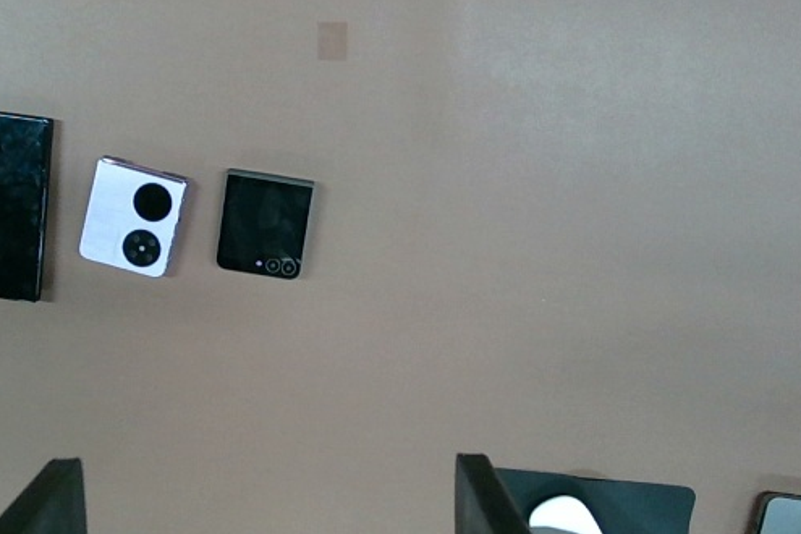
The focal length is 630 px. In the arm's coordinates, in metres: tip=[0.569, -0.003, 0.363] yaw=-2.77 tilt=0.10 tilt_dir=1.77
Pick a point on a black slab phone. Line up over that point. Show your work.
Black slab phone: at (7, 146)
Spot straight below the gripper: (307, 222)
Error right in the image ≈ -0.244 m
Error up in the image ≈ 0.067 m
Image right, in the arm's axes = (cos(yaw), sin(yaw)) = (cos(-2.77), sin(-2.77)) = (-0.932, -0.363)
Image up, in the arm's axes = (-sin(yaw), cos(yaw)) = (0.363, -0.932)
Move = error right × image right + error up × image up = -0.244 × (-0.932, -0.363) + 0.067 × (0.363, -0.932) = (0.252, 0.026) m
New position = tip + move = (0.569, -0.003) + (0.252, 0.026) = (0.821, 0.023) m
Length of the move = √(0.252² + 0.026²) = 0.253 m
Lined up already (within 0.02 m)? 0.253 ≥ 0.02, so no
